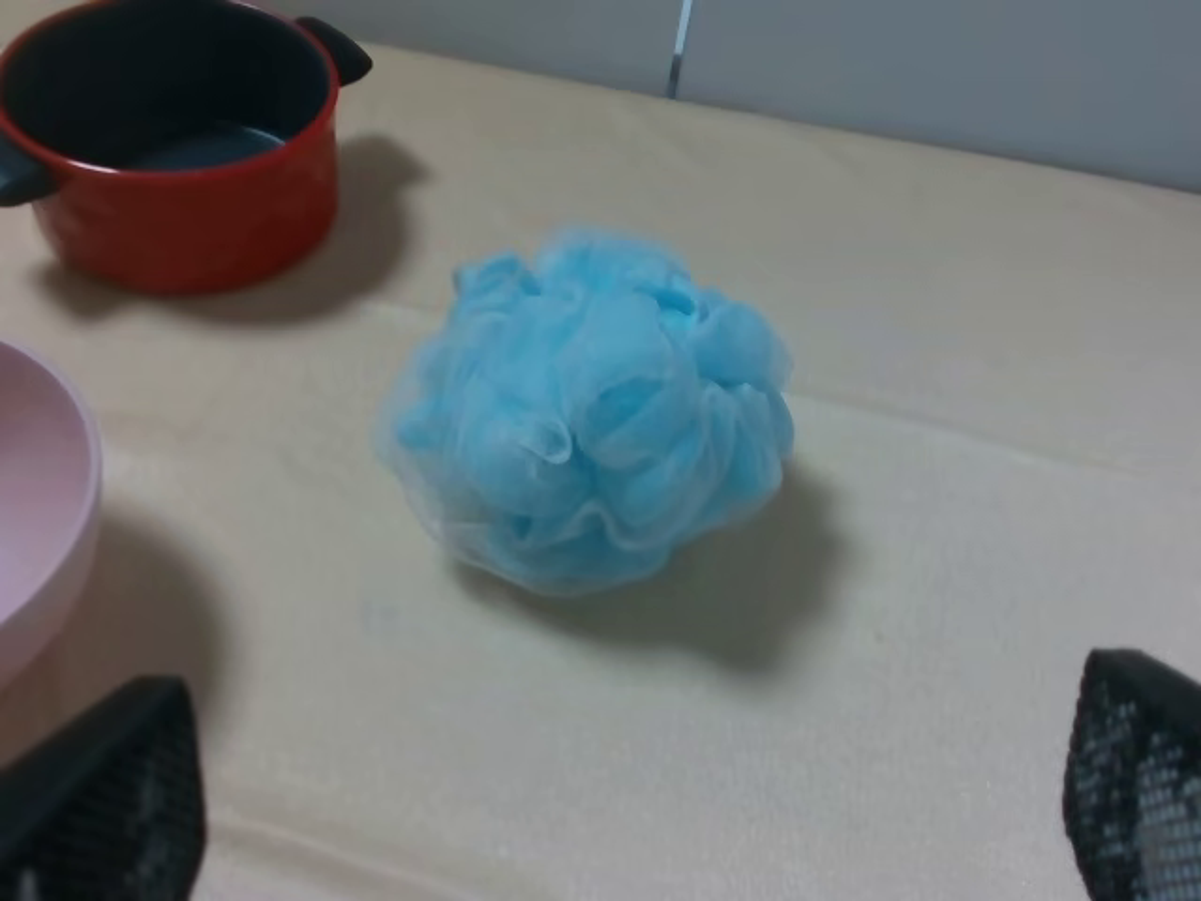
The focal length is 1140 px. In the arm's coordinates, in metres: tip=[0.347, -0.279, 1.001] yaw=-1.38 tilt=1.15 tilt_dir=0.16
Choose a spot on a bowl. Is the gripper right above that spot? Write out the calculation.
Bowl: pixel (47, 427)
Spot straight below the gripper: below the image
Offset right in the image ≈ -0.174 m
Offset up in the image ≈ 0.226 m
Image right, in the arm's axes = (cos(yaw), sin(yaw)) = (cos(-1.38), sin(-1.38)) = (0.190, -0.982)
Image up, in the arm's axes = (-sin(yaw), cos(yaw)) = (0.982, 0.190)
Move = offset right × image right + offset up × image up = -0.174 × (0.190, -0.982) + 0.226 × (0.982, 0.190) = (0.189, 0.214) m
Target = tip + move = (0.347, -0.279) + (0.189, 0.214) = (0.536, -0.065) m
Length of the move = √(0.189² + 0.214²) = 0.286 m
Lined up (within 0.02 m)? 0.286 ≥ 0.02, so no
